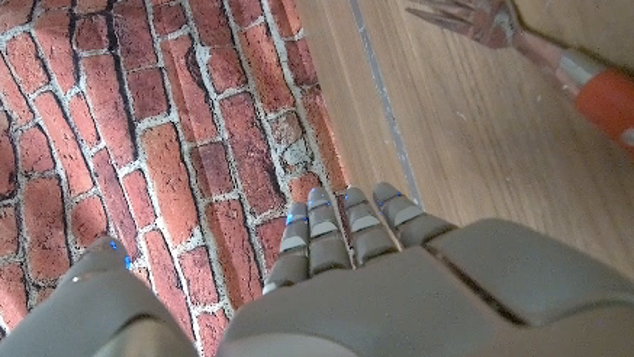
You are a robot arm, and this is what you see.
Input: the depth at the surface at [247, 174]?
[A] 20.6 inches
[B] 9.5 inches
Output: A
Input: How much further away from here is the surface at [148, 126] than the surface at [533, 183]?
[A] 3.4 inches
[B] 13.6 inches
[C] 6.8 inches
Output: B
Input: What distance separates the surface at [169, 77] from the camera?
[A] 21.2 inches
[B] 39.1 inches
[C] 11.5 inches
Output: A
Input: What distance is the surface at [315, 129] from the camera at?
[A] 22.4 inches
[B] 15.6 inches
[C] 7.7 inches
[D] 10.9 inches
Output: A
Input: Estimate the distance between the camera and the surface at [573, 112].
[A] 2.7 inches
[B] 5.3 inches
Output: B
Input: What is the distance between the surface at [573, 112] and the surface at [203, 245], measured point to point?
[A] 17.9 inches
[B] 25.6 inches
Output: A
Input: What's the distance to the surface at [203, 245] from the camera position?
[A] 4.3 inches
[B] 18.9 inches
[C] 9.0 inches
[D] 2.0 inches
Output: B
